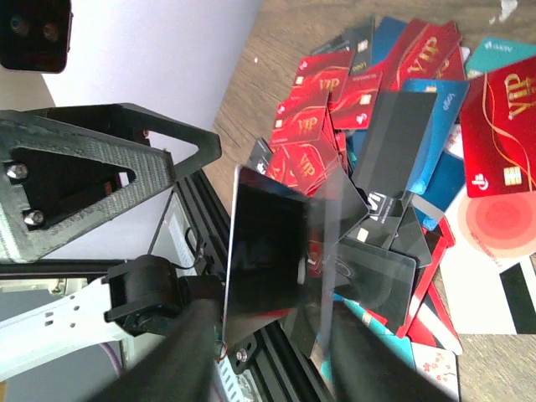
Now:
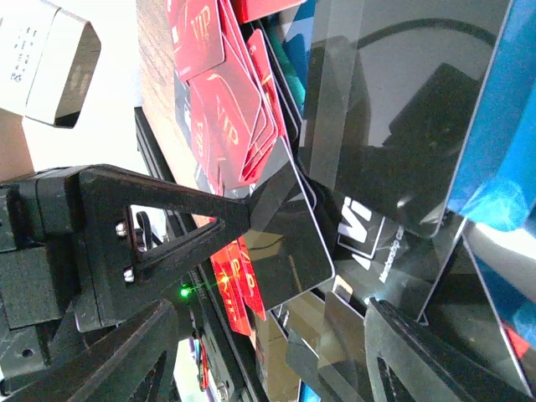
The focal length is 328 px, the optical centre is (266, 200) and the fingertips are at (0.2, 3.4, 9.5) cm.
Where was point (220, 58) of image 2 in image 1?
[316, 138]
